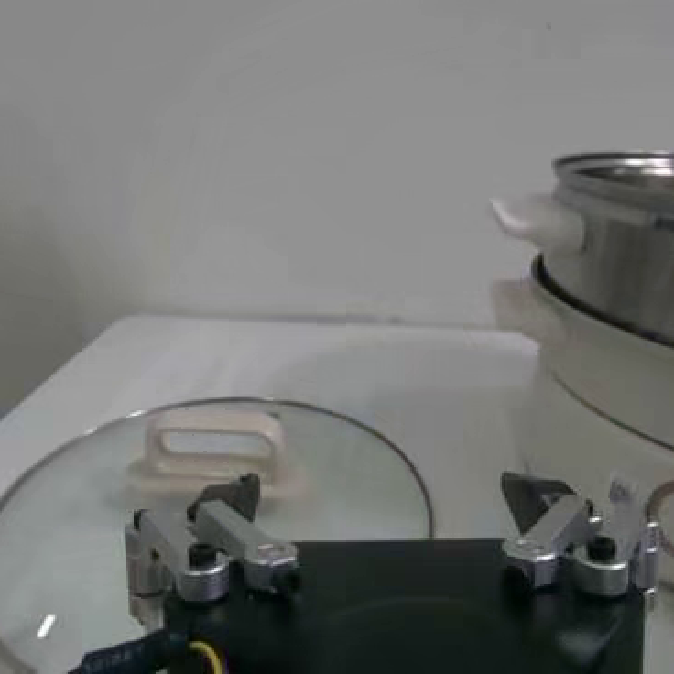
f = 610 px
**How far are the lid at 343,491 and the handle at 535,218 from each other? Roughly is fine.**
0.22 m

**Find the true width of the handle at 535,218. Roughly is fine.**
0.05 m

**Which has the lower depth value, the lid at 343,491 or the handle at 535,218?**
the handle

